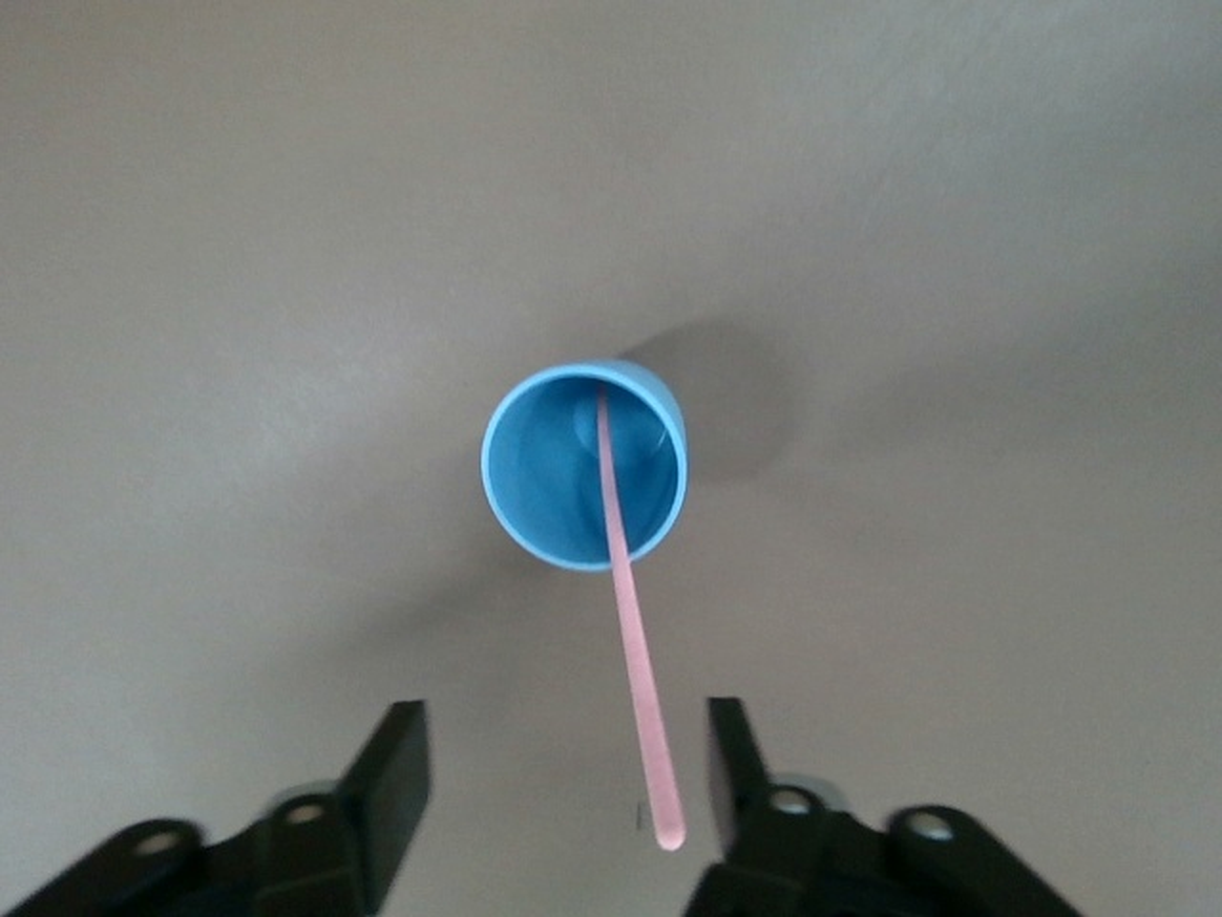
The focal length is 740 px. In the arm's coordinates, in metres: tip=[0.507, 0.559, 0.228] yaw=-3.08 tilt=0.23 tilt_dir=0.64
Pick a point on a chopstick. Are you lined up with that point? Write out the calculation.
Chopstick: at (634, 658)
Going straight down, the gripper lands at: (632, 574)
Gap right in the image ≈ 0.006 m
Gap up in the image ≈ -0.010 m
Image right, in the arm's axes = (cos(yaw), sin(yaw)) = (cos(-3.08), sin(-3.08)) = (-0.998, -0.062)
Image up, in the arm's axes = (-sin(yaw), cos(yaw)) = (0.062, -0.998)
Move = gap right × image right + gap up × image up = 0.006 × (-0.998, -0.062) + (-0.010) × (0.062, -0.998) = (-0.007, 0.010) m
Goal = tip + move = (0.507, 0.559) + (-0.007, 0.010) = (0.500, 0.569) m
Distance to move = √((-0.007)² + 0.010²) = 0.012 m
Lined up (within 0.02 m)? 0.012 < 0.02, so yes
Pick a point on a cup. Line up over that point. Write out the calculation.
Cup: at (554, 486)
Going straight down, the gripper lands at: (632, 574)
Gap right in the image ≈ -0.051 m
Gap up in the image ≈ 0.005 m
Image right, in the arm's axes = (cos(yaw), sin(yaw)) = (cos(-3.08), sin(-3.08)) = (-0.998, -0.062)
Image up, in the arm's axes = (-sin(yaw), cos(yaw)) = (0.062, -0.998)
Move = gap right × image right + gap up × image up = -0.051 × (-0.998, -0.062) + 0.005 × (0.062, -0.998) = (0.051, -0.002) m
Goal = tip + move = (0.507, 0.559) + (0.051, -0.002) = (0.558, 0.557) m
Distance to move = √(0.051² + (-0.002)²) = 0.051 m
Lined up to begin with (within 0.02 m)? 0.051 ≥ 0.02, so no
